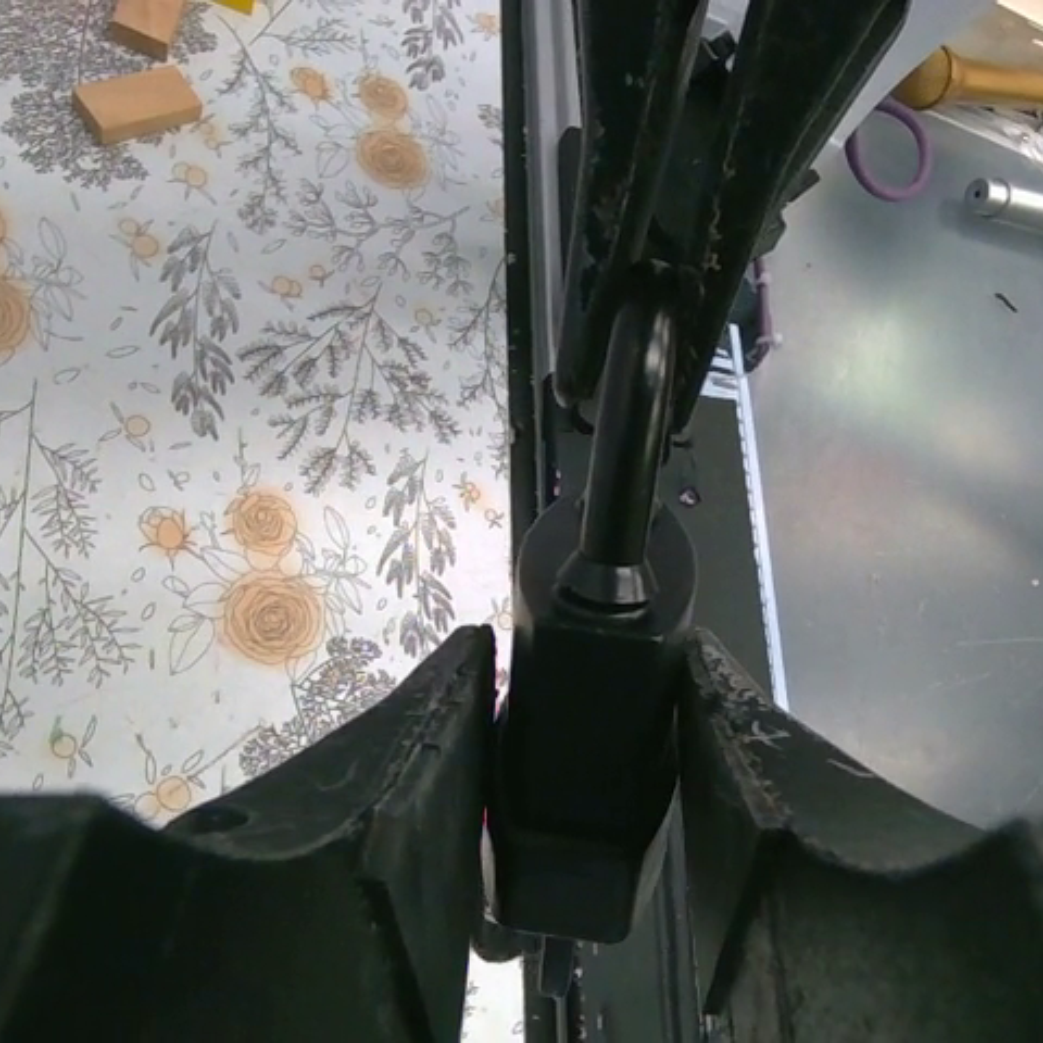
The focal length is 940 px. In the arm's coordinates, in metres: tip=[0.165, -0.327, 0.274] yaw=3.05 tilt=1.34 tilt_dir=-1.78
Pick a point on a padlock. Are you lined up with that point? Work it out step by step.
Padlock: at (594, 805)
Spot straight below the gripper: (581, 648)
Offset right in the picture ≈ -0.006 m
Offset up in the picture ≈ -0.027 m
Picture right, in the arm's axes = (cos(yaw), sin(yaw)) = (cos(3.05), sin(3.05)) = (-0.996, 0.091)
Picture up, in the arm's axes = (-sin(yaw), cos(yaw)) = (-0.091, -0.996)
Move = offset right · picture right + offset up · picture up = -0.006 · (-0.996, 0.091) + (-0.027) · (-0.091, -0.996) = (0.008, 0.026) m
Goal = tip + move = (0.165, -0.327) + (0.008, 0.026) = (0.173, -0.301) m
Length of the move = √(0.008² + 0.026²) = 0.027 m
Lined up (within 0.02 m)? 0.027 ≥ 0.02, so no
